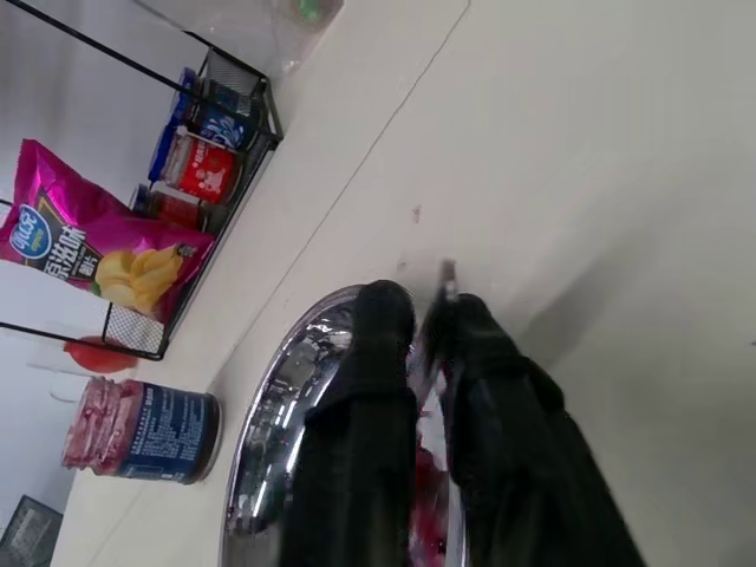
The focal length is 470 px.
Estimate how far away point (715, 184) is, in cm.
10.1
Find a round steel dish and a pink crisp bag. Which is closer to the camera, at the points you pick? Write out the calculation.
Round steel dish: pixel (302, 366), depth ≈ 20.5 cm
Pink crisp bag: pixel (66, 229), depth ≈ 44.9 cm
Compare the depths: 20.5 < 44.9
Closer: round steel dish
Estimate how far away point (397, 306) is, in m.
0.091
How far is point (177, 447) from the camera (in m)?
0.292
